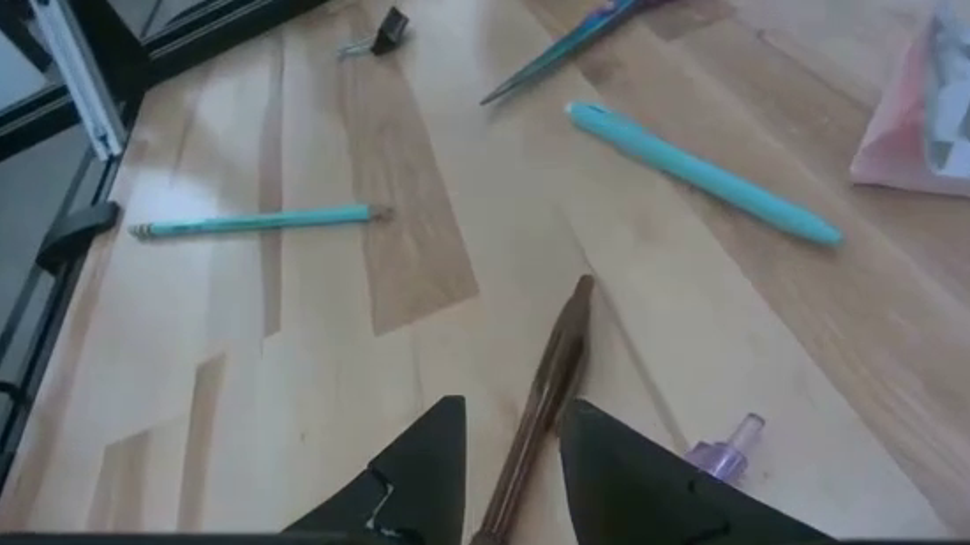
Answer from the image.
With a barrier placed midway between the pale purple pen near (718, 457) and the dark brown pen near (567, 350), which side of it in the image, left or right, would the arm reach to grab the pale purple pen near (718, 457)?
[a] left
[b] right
b
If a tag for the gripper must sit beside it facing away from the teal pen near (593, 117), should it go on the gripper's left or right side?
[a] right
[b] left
b
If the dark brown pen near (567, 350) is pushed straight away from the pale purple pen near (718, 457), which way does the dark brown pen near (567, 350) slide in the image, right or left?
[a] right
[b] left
b
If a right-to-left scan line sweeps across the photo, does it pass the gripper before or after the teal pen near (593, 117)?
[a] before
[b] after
b
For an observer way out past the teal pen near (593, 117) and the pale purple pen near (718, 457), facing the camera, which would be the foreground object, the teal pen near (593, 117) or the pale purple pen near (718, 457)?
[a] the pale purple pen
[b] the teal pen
b
